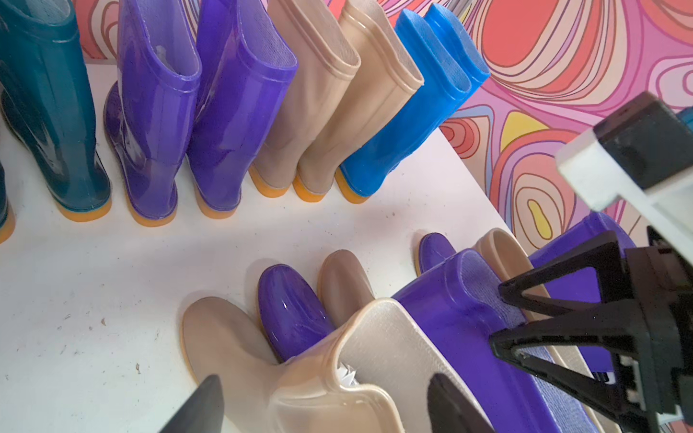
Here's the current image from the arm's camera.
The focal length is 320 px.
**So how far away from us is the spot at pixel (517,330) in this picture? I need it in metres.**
Approximately 0.210 m

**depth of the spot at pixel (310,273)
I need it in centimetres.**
Approximately 49.6 cm

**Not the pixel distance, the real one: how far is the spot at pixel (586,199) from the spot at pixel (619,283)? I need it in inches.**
Approximately 3.4 in

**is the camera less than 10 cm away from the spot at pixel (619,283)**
Nope

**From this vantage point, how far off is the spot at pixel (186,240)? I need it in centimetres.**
Approximately 43.1 cm

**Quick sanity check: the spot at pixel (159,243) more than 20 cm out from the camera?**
Yep

